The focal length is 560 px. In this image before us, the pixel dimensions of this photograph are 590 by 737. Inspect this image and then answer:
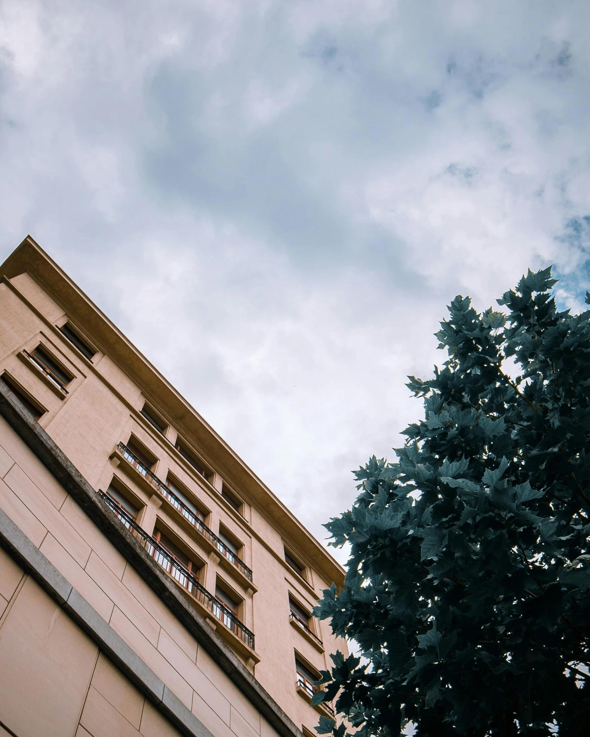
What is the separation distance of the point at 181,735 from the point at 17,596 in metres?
3.15

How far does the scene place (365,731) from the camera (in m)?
6.48

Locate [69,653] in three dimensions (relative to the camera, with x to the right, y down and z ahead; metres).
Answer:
(-2.53, 3.19, 6.30)

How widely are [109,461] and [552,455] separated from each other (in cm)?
1342

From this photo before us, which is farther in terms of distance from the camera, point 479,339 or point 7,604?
point 479,339

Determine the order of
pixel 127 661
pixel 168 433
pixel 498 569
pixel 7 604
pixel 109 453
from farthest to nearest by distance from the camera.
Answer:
pixel 168 433 > pixel 109 453 > pixel 127 661 > pixel 7 604 > pixel 498 569

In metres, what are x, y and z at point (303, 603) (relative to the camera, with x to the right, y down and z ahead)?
(0.32, 8.84, 21.10)

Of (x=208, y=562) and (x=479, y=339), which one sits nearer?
(x=479, y=339)

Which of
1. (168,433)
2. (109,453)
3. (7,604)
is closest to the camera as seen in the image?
(7,604)

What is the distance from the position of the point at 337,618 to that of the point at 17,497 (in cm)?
409

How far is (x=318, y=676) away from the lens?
694 inches

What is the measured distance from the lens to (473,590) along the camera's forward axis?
4.99m

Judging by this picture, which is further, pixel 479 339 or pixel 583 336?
pixel 479 339

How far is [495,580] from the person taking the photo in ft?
15.9

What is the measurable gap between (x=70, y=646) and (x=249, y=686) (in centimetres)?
438

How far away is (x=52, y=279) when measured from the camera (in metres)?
22.8

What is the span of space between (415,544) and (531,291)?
11.3 feet

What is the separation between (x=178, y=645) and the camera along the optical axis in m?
8.57

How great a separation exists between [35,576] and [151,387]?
1817 cm

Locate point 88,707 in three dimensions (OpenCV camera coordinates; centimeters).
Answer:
(-226, 371, 615)

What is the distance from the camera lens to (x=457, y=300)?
7499mm

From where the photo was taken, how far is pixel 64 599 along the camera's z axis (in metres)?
6.51

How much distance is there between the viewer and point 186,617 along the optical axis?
896 centimetres
